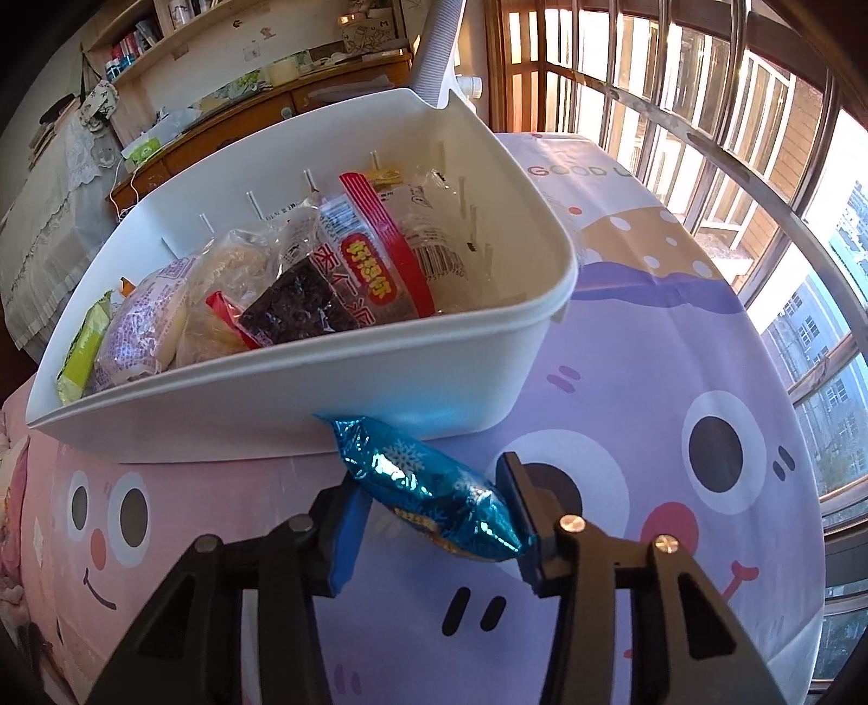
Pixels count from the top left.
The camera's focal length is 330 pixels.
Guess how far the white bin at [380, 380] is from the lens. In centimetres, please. Somewhere near 7.8 centimetres.
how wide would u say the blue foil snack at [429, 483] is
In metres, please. Around 0.023 metres across.
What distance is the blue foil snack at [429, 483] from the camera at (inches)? I'd say 3.5 inches.
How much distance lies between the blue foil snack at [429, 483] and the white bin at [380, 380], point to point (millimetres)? Around 32 millimetres, point to point.
